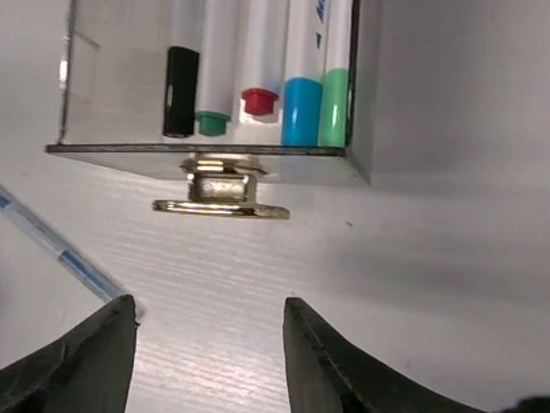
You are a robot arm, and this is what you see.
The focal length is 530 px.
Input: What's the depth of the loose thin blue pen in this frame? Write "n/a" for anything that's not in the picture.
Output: 290 mm
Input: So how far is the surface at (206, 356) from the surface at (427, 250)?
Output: 118 mm
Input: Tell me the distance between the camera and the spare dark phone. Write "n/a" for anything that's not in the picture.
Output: n/a
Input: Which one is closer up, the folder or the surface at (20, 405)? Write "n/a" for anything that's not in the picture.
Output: n/a
